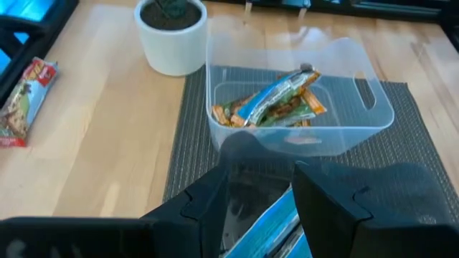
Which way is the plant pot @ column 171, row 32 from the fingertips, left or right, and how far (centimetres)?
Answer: That's 8.5 centimetres to the left.
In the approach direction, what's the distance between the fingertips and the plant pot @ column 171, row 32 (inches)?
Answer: About 8.3 inches, forward only.
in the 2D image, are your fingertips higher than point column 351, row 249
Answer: Yes.
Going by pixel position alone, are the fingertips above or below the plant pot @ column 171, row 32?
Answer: The fingertips appear below the plant pot @ column 171, row 32 in the image.
